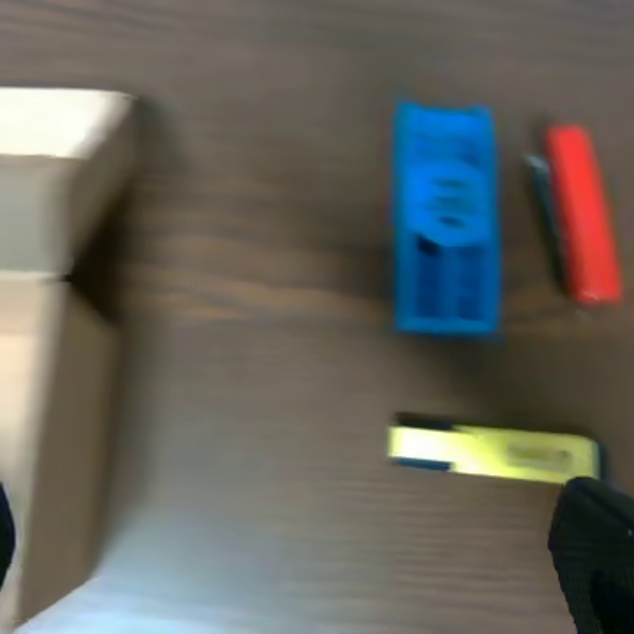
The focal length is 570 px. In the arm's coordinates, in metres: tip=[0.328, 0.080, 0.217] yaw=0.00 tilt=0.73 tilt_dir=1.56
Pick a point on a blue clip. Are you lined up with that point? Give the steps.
Blue clip: at (446, 215)
Going straight down, the gripper lands at: (275, 501)
Gap right in the picture ~ 0.096 m
Gap up in the picture ~ 0.155 m
Picture right, in the arm's axes = (cos(yaw), sin(yaw)) = (cos(0.00), sin(0.00)) = (1.000, 0.000)
Picture up, in the arm's axes = (-sin(yaw), cos(yaw)) = (0.000, 1.000)
Move = gap right * picture right + gap up * picture up = 0.096 * (1.000, 0.000) + 0.155 * (0.000, 1.000) = (0.096, 0.155) m
Target = tip + move = (0.328, 0.080) + (0.096, 0.155) = (0.424, 0.235) m
Distance to move = sqrt(0.096**2 + 0.155**2) = 0.182 m
Lined up (within 0.02 m)? 0.182 >= 0.02, so no
